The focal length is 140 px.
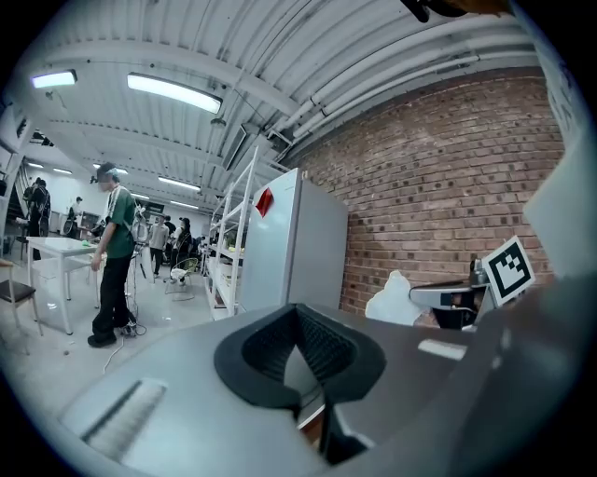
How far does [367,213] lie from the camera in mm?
970

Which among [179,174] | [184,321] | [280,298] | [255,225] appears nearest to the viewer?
[280,298]

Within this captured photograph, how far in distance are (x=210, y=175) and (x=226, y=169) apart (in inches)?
47.13

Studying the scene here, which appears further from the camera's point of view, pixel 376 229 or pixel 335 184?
pixel 335 184

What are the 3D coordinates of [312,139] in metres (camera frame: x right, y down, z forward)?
(0.213, -1.315, 1.659)

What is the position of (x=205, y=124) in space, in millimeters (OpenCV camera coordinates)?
(-1492, -1852, 1694)

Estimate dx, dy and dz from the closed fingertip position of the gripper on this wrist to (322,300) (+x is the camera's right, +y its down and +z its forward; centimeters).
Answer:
(14.2, 32.5, 68.2)

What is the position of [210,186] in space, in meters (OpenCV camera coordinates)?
(-2.718, -1.589, 3.887)

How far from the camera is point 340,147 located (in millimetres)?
1260

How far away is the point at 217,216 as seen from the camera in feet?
12.212

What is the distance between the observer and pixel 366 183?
1.005 metres

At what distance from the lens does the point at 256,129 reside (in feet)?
5.570

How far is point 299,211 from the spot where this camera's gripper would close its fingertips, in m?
0.599

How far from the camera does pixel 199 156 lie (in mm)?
2303

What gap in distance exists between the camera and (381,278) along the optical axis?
2.666 feet

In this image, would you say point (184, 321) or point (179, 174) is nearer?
point (184, 321)

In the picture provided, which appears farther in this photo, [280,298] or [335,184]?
[335,184]

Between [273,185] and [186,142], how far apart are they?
9.247 ft

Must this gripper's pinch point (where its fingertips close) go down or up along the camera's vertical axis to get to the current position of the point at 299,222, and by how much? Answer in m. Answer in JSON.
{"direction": "up", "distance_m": 0.127}

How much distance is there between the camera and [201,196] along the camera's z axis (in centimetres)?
382.0

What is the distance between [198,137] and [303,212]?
281.5 cm

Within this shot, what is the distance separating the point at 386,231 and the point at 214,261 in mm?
2437

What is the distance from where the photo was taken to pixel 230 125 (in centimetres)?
176.8

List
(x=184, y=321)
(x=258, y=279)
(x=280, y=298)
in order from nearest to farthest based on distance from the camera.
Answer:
1. (x=280, y=298)
2. (x=258, y=279)
3. (x=184, y=321)

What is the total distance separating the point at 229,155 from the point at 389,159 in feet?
7.879

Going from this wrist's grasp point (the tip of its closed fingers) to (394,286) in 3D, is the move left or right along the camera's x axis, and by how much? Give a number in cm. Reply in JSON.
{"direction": "right", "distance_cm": 16.3}

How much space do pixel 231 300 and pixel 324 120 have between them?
1915 millimetres
